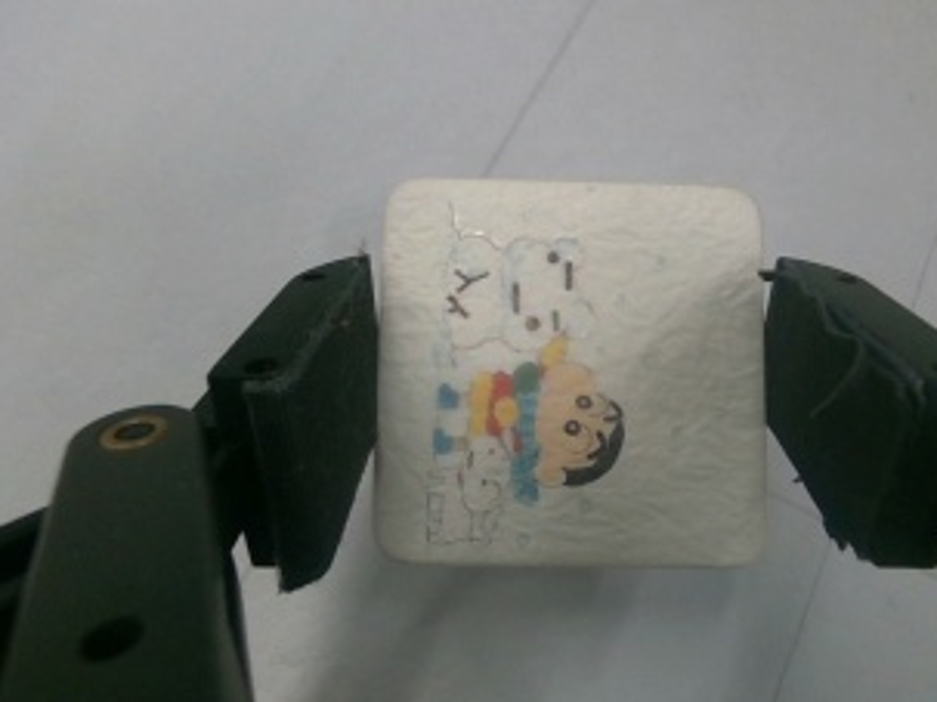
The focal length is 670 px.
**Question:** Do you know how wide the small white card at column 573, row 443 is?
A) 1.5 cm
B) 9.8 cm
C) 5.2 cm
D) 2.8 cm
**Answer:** C) 5.2 cm

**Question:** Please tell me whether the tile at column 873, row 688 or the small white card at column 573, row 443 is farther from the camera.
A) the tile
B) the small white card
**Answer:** A) the tile

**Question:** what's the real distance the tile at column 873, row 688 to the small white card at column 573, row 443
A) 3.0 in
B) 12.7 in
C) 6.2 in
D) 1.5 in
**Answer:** A) 3.0 in

